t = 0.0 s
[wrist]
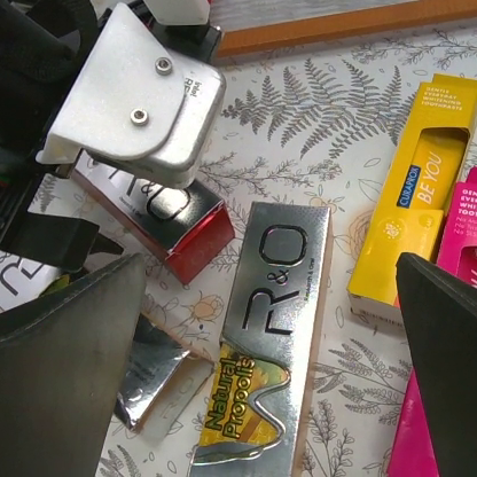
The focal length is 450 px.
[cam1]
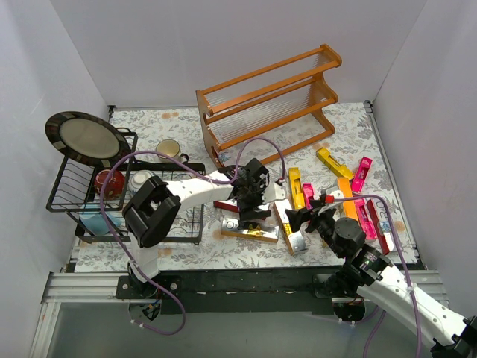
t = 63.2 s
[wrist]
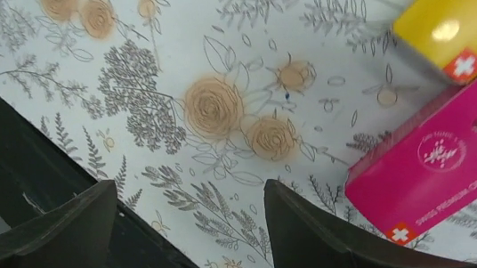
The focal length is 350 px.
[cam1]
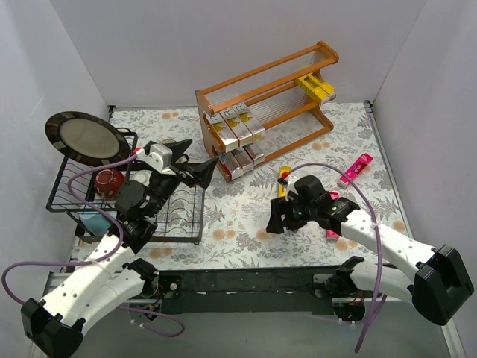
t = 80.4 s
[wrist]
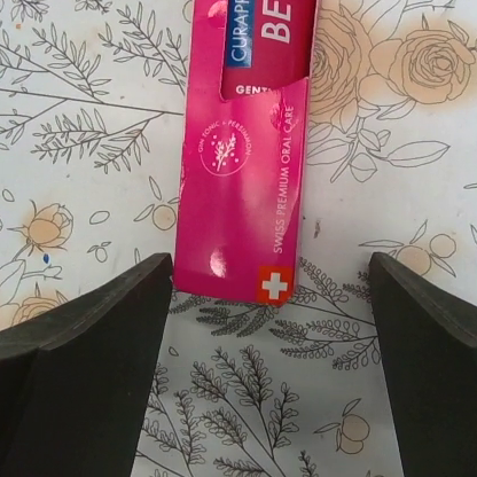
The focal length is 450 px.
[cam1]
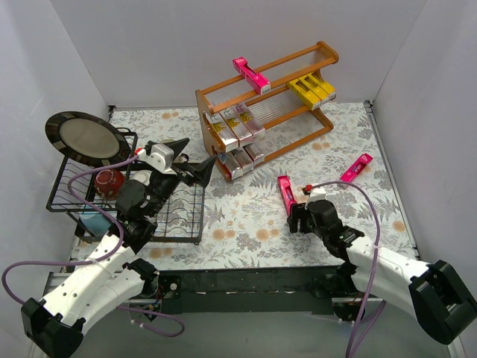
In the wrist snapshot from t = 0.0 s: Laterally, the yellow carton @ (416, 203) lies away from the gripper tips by 8.4 cm right.
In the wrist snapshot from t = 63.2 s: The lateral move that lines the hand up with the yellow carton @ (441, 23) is 9.3 cm right.
